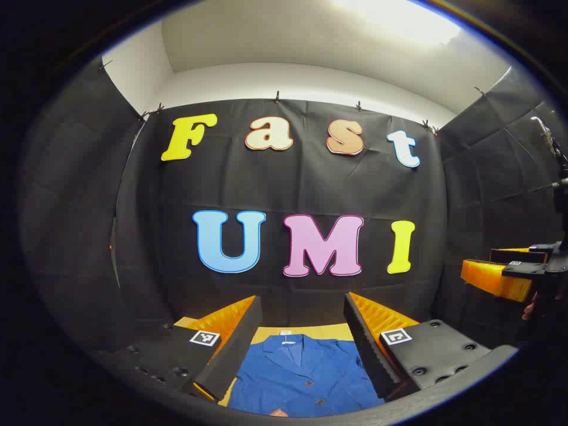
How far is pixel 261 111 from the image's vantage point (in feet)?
2.796

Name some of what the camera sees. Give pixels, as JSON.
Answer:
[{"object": "garment", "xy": [300, 373]}]

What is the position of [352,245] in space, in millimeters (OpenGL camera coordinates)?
(301, -163, -778)

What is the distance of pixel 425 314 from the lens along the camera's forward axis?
2.319 ft

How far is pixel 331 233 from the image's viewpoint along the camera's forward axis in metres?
0.789

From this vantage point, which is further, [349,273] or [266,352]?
[349,273]

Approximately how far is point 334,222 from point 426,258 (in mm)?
554

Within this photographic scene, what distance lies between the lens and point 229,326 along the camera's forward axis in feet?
0.293

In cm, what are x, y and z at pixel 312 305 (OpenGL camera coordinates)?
(12.5, -48.8, -77.5)

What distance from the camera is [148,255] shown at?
2.601 feet

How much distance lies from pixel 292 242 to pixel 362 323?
713 mm

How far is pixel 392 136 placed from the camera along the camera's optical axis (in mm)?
804

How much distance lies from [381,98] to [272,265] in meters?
1.451

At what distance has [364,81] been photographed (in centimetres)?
104.3

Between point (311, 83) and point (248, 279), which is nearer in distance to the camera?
point (248, 279)

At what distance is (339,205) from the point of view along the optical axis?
2.611 feet

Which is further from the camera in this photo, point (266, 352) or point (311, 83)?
point (311, 83)
